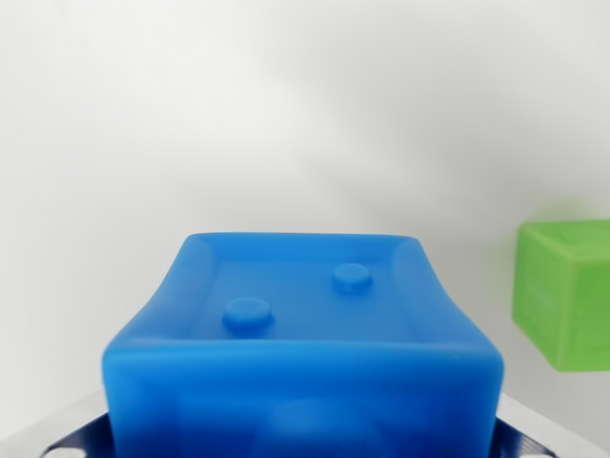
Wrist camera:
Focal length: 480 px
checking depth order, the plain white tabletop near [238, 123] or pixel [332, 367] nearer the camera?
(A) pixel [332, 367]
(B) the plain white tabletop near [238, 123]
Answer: (A) pixel [332, 367]
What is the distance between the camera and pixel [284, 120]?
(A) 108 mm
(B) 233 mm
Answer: (B) 233 mm
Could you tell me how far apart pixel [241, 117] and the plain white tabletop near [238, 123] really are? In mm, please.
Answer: 3 mm
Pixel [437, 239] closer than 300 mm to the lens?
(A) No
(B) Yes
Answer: (B) Yes
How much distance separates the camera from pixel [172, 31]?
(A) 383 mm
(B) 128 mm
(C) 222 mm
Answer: (C) 222 mm
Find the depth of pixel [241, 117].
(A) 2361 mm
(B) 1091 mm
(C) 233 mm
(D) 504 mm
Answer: (C) 233 mm
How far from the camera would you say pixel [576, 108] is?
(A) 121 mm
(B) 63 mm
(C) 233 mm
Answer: (C) 233 mm
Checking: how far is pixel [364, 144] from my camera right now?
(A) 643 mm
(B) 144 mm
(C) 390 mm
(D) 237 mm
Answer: (D) 237 mm
